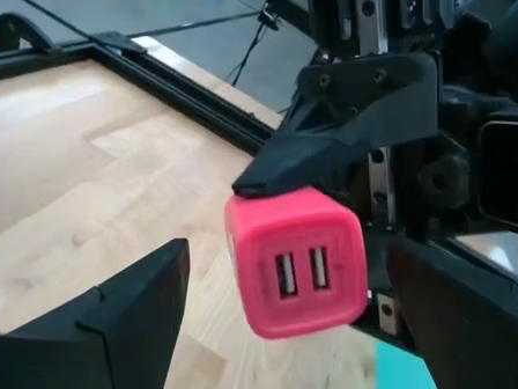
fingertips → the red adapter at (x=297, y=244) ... 0.016 m
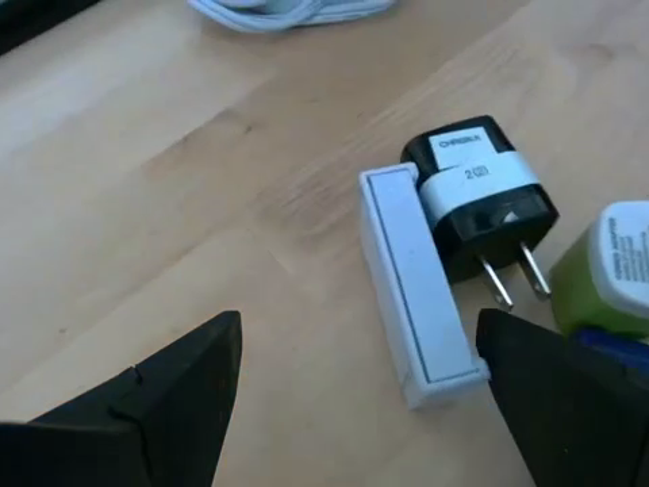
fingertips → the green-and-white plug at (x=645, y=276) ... 0.069 m
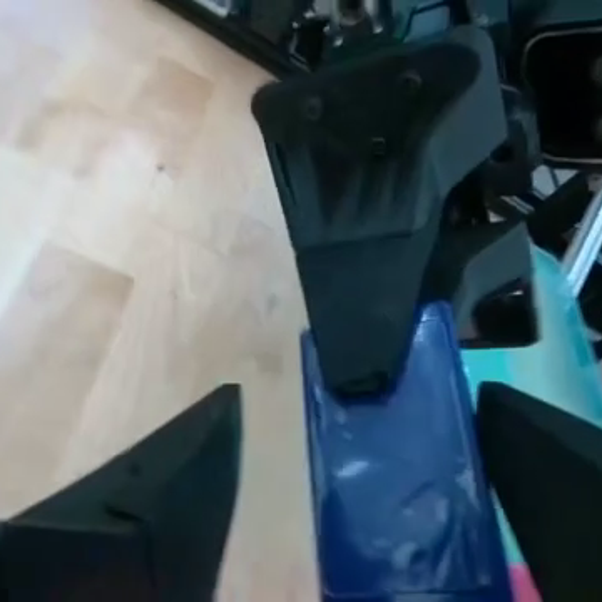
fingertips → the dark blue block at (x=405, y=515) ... 0.023 m
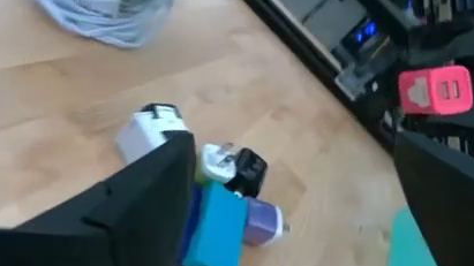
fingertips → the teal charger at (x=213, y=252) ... 0.170 m
